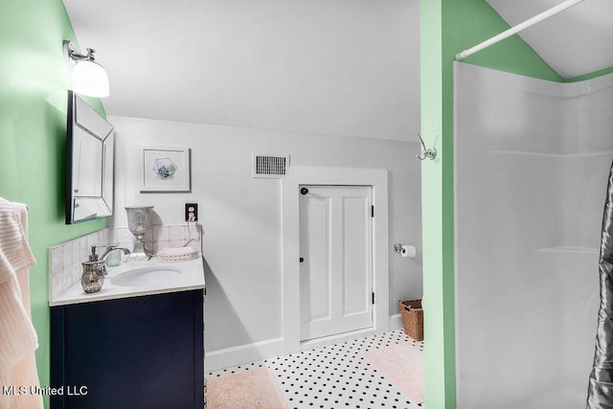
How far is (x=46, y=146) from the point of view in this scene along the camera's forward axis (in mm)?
1158

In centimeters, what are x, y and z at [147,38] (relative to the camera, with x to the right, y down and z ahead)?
(-85, -88, 154)

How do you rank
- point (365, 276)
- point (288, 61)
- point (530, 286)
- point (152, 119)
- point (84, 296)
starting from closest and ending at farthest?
1. point (84, 296)
2. point (530, 286)
3. point (288, 61)
4. point (152, 119)
5. point (365, 276)

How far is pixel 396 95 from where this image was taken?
7.42 feet

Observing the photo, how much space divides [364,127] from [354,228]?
0.95 metres

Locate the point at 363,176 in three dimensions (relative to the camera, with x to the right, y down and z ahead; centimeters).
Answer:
(55, -27, 281)

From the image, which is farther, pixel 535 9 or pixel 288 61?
pixel 288 61

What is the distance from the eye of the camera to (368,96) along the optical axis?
2.23 m

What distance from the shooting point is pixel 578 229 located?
159 centimetres

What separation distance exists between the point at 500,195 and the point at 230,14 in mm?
1617

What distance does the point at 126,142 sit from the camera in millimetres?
2107

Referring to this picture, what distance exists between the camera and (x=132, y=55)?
1.64m

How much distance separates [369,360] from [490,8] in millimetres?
2510

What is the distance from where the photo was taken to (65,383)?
1212mm

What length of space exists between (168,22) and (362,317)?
278 cm

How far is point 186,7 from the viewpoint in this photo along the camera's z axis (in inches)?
54.9

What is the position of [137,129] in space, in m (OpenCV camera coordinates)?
(-1.24, -0.55, 2.13)

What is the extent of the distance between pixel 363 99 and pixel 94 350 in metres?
2.23

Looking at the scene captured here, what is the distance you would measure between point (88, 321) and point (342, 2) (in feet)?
6.22

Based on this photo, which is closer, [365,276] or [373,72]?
[373,72]

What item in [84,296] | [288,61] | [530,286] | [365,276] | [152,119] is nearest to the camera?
[84,296]

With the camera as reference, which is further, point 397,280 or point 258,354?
point 397,280

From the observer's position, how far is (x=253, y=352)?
7.97ft
